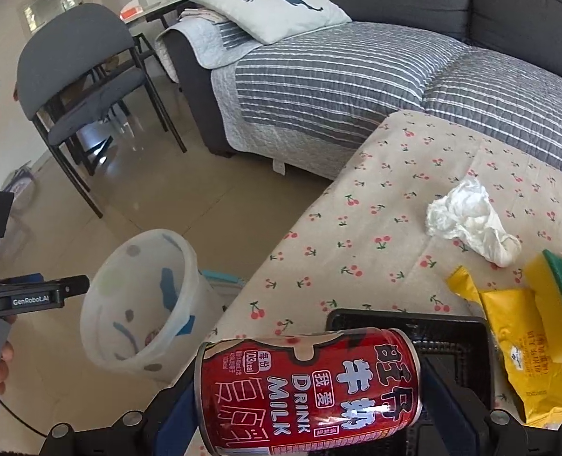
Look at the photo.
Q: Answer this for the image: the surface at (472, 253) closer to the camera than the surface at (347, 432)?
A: No
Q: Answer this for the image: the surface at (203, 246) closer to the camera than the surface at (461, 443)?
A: No
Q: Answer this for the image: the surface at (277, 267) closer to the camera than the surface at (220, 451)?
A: No
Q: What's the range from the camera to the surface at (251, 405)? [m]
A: Approximately 0.081 meters
